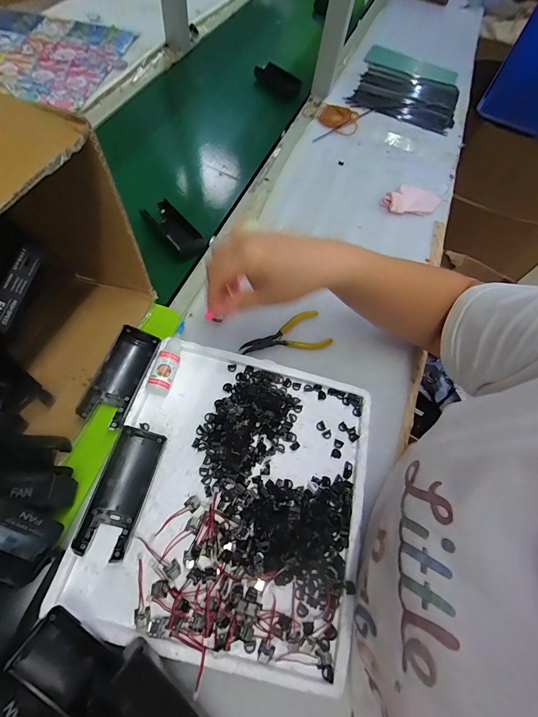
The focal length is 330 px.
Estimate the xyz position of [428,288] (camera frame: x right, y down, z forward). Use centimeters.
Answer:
(16.9, -7.5, 34.6)

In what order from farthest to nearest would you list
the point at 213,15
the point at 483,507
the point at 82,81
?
1. the point at 213,15
2. the point at 82,81
3. the point at 483,507

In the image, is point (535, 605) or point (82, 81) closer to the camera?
point (535, 605)

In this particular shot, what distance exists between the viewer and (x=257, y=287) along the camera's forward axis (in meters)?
0.298

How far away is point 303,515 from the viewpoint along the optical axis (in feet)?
1.038

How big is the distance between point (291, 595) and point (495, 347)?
11.31 inches

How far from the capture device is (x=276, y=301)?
313 millimetres

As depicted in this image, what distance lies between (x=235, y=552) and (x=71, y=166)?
0.363 metres

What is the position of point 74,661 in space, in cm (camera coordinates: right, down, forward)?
(-14.8, 23.0, 24.8)

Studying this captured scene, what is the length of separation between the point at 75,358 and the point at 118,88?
584 mm

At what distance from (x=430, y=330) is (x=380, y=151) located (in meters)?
0.448

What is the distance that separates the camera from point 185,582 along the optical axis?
284mm

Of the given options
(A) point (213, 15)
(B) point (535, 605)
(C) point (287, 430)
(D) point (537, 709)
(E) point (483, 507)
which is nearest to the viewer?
(D) point (537, 709)

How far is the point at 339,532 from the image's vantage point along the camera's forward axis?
0.315 meters

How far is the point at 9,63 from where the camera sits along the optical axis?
24.31 inches

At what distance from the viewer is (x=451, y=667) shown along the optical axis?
0.178 metres

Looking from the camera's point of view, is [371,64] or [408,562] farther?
[371,64]

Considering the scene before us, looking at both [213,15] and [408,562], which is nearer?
[408,562]

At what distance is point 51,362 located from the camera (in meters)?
0.365

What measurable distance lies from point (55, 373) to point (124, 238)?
16.5 centimetres

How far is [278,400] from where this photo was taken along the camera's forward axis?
36.6 cm

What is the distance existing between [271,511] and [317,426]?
100 mm

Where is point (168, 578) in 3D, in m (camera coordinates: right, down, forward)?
(-0.088, 0.192, 0.285)
